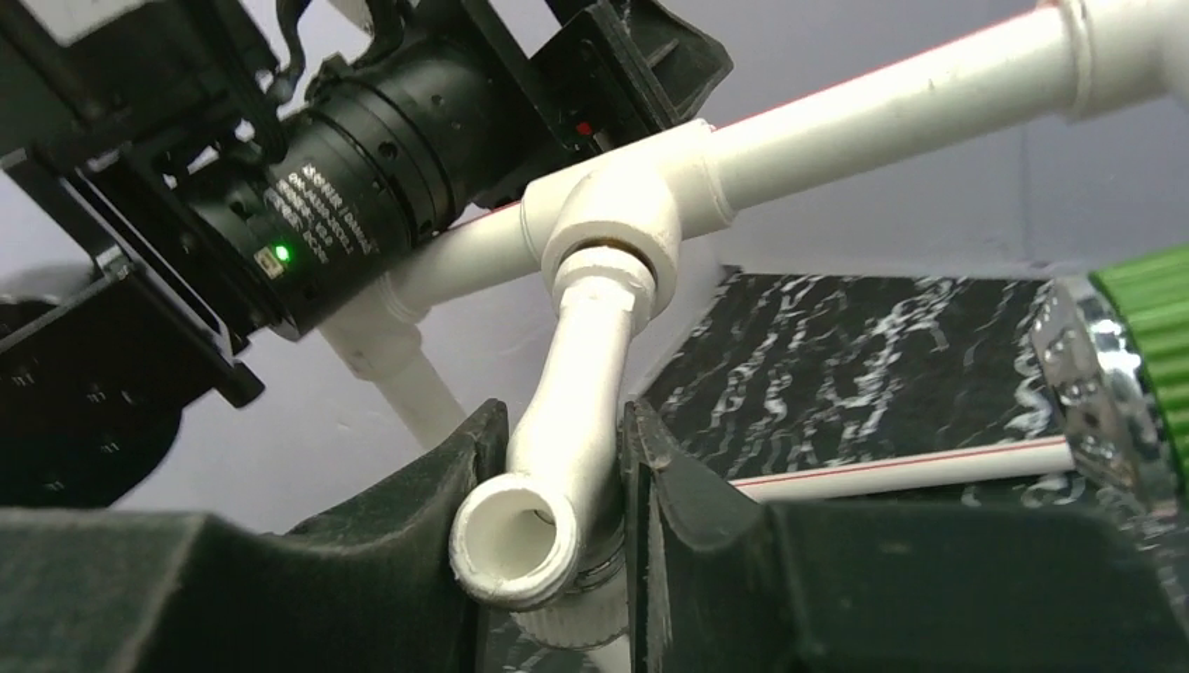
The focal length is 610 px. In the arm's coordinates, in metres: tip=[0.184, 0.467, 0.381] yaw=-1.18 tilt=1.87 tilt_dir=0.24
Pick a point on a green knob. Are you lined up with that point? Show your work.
Green knob: at (1142, 283)
Going straight down, the gripper lands at: (563, 414)
Offset right in the image ~ 0.098 m
Offset up in the image ~ -0.046 m, after correcting for the viewing angle (in raw pixels, the point is above the landing spot)
Image right, in the arm's axes = (cos(yaw), sin(yaw)) = (cos(-1.18), sin(-1.18)) = (0.381, -0.925)
Image up, in the arm's axes = (-sin(yaw), cos(yaw)) = (0.925, 0.381)
Move = offset right * image right + offset up * image up = 0.098 * (0.381, -0.925) + (-0.046) * (0.925, 0.381) = (-0.005, -0.108) m
New position = tip + move = (0.184, 0.467) + (-0.005, -0.108) = (0.179, 0.359) m
Distance to move = sqrt((-0.005)**2 + (-0.108)**2) = 0.108 m
Lined up (within 0.02 m)? 0.108 >= 0.02, so no
